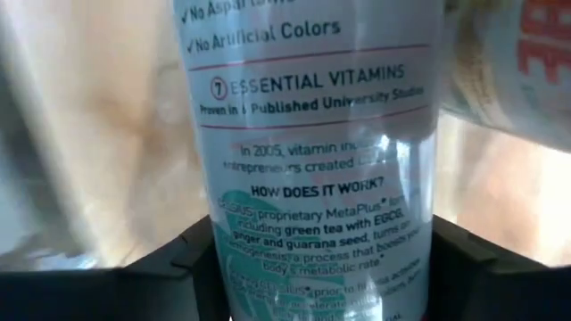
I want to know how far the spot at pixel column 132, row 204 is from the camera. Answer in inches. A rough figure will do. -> 5
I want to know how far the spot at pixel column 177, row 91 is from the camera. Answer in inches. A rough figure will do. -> 5
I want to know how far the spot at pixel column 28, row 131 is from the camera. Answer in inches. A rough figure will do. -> 5
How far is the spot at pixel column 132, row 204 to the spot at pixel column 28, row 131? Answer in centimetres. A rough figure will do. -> 5
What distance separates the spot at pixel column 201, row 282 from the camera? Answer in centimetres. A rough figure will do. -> 6
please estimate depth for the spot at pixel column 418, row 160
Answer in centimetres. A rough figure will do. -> 6
